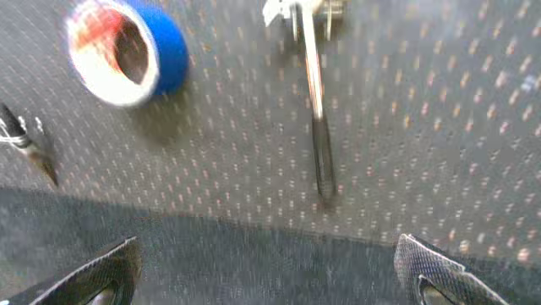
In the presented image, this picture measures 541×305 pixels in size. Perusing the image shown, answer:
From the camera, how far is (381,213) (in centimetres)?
29.5

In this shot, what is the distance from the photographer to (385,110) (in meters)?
0.247

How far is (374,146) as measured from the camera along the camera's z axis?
264 millimetres

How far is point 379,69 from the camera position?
0.234 metres

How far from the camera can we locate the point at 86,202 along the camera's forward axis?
0.399m

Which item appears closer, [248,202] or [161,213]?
[248,202]

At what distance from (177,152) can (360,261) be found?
0.238 meters

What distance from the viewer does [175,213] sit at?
0.374 m

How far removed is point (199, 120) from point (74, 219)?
0.237 meters

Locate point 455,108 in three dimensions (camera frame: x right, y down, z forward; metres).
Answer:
(0.157, -0.039, 0.232)

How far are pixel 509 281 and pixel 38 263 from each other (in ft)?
1.632

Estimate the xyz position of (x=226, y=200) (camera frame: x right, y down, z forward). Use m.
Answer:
(-0.053, 0.056, 0.342)

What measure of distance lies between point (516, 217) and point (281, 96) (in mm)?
251

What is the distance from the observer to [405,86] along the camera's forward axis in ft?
0.768

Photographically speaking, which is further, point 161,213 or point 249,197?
point 161,213

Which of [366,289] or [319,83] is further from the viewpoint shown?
[366,289]

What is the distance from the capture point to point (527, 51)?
203 mm

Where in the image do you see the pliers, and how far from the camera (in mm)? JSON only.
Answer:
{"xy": [24, 140], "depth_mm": 359}
